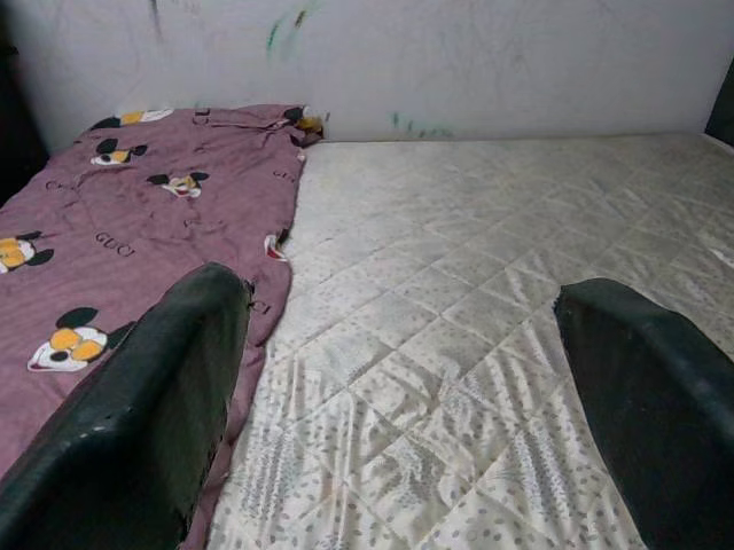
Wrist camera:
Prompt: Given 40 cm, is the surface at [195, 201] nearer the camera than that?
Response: No

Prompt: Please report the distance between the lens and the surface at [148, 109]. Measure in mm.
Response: 1243 mm

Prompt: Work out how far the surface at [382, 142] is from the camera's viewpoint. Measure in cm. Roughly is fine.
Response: 127 cm

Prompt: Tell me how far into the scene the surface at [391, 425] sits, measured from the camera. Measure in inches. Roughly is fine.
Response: 21 in

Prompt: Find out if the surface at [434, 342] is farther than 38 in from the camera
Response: No

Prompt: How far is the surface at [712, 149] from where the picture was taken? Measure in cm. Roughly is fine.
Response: 117 cm

